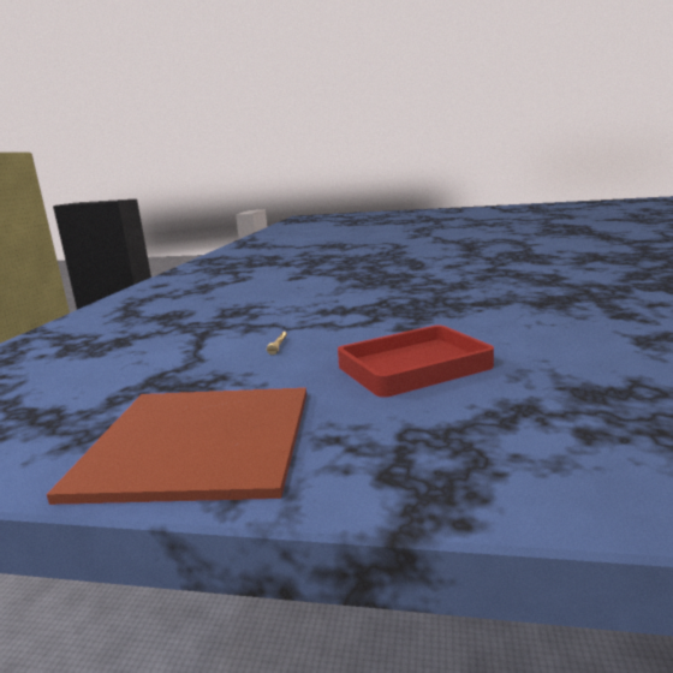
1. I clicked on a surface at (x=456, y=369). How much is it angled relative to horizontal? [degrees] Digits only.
90
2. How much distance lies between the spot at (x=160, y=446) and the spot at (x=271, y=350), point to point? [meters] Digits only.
0.125
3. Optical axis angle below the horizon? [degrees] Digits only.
18
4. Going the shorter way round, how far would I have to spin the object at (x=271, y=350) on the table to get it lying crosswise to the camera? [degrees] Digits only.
80
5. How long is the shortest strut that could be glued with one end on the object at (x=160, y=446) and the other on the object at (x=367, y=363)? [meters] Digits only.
0.031
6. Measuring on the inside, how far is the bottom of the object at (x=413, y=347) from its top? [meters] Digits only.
0.009
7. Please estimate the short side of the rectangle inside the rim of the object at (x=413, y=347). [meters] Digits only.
0.050
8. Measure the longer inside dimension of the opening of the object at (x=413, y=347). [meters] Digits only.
0.070
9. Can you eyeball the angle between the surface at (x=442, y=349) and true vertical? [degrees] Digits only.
89
